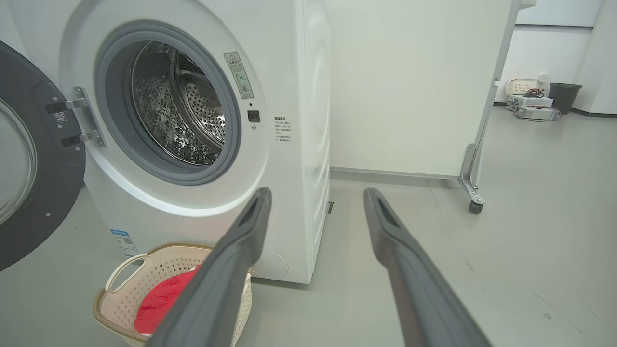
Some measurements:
what depth is point [102, 16] at
Give it in cm. 39.2 centimeters
Tell me which of point [360, 276] and point [48, 104] sits nearer to the lens. Point [48, 104]
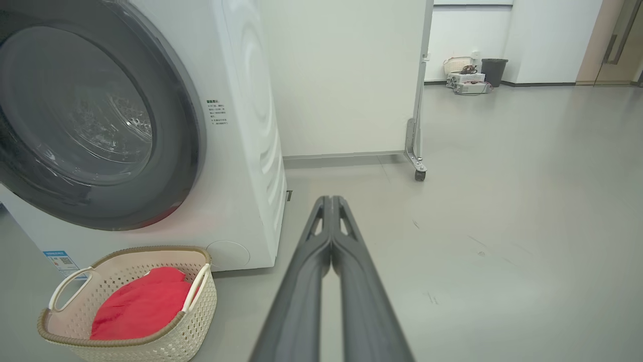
what depth is point [215, 154] at
Give it in cm. 47.0 centimeters
Tell me which of point [138, 52] and point [370, 143] sits nearer to the lens. Point [138, 52]
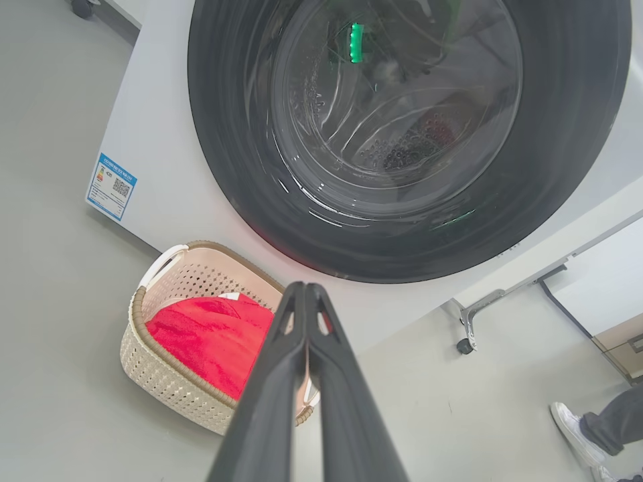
what depth is point [65, 23] at
Give it in cm. 83.4 centimeters
Tell me which of point [469, 106] and point [570, 24] sits nearer to the lens. Point [570, 24]
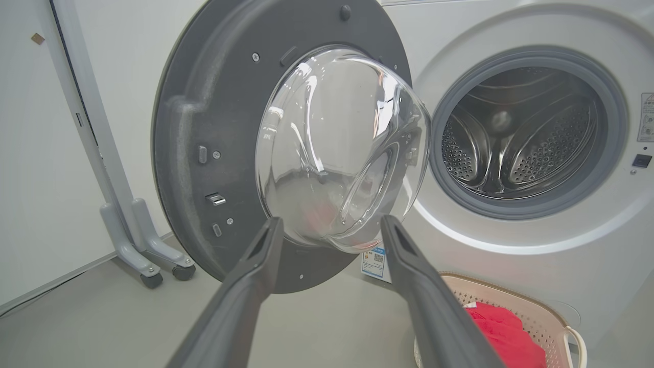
what depth is point [91, 162] at
Give it in cm. 65.5 centimeters
Tell me which of point [300, 158] and point [552, 71] sits nearer to the lens. Point [300, 158]
